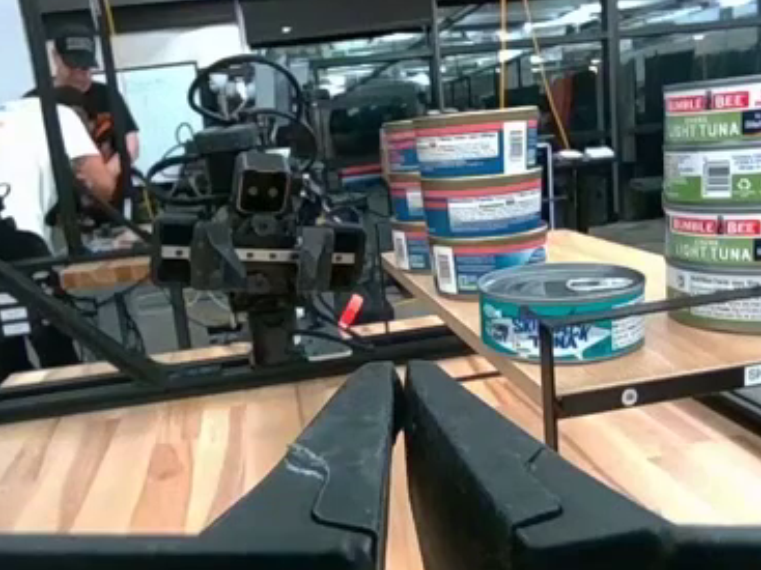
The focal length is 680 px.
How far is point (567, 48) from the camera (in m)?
4.105
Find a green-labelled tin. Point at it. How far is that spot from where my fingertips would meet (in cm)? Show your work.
Where the fingertips would meet: pixel (407, 395), depth ≈ 10.9 cm
Green-labelled tin: pixel (745, 237), depth ≈ 37.4 cm
Ahead = object depth - fingertip depth = 37.4 - 10.9 = 26.5 cm
Right of the fingertips ≈ 21.5 cm
Down from the fingertips ≈ -4.2 cm
Distance = sqrt(ahead^2 + right^2 + down^2) = sqrt(26.5^2 + 21.5^2 + (-4.2)^2) = 34.4 cm
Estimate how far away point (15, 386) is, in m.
0.746
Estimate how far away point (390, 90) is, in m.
3.934
